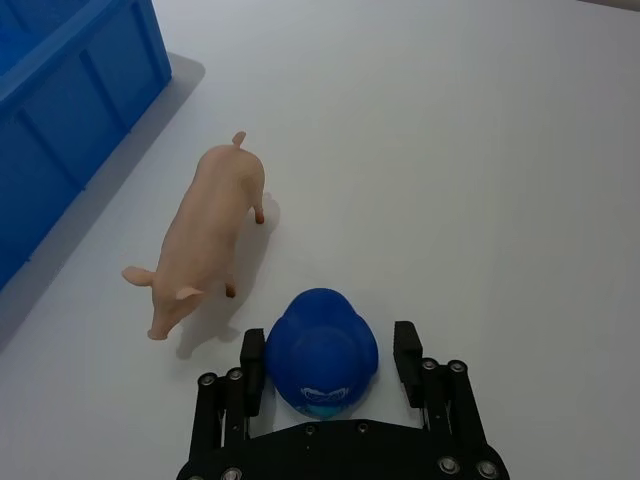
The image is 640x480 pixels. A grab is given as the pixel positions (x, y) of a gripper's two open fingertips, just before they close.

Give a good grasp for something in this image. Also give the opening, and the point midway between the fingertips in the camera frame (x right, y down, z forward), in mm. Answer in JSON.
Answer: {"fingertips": [[156, 224], [282, 262]], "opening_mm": 66, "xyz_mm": [-48, 1, 190]}

